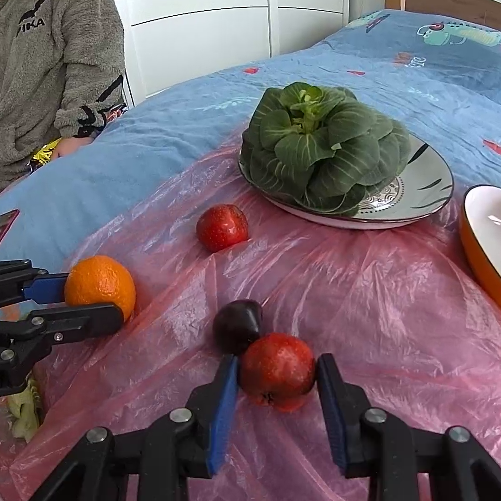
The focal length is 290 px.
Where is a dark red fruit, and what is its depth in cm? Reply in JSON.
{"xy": [279, 366], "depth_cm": 11.2}
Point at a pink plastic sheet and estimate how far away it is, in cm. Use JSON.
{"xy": [395, 301], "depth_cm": 14.3}
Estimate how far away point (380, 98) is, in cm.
36.6
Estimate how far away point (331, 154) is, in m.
0.155
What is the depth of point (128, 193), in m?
0.228
